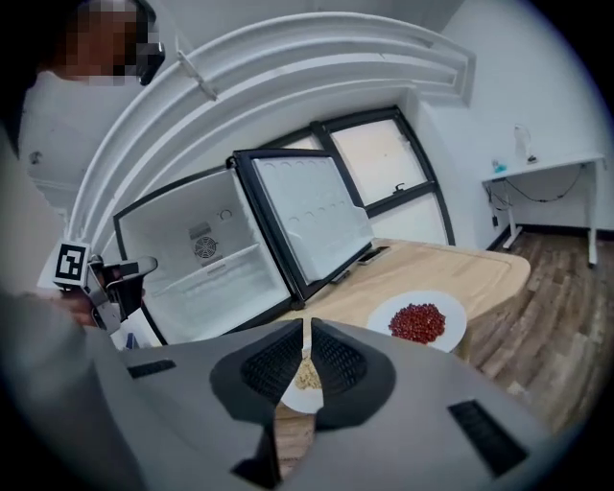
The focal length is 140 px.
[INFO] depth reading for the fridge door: 0.435 meters.
